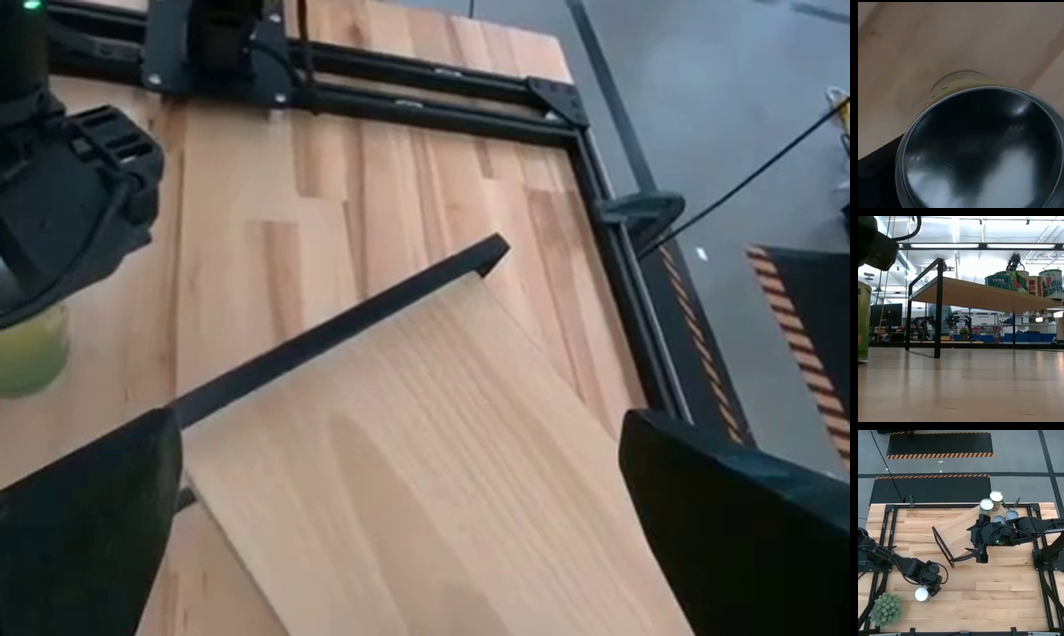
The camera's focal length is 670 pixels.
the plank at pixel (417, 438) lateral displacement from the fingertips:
Right: 0.02 m
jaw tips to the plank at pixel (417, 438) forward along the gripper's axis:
0.19 m
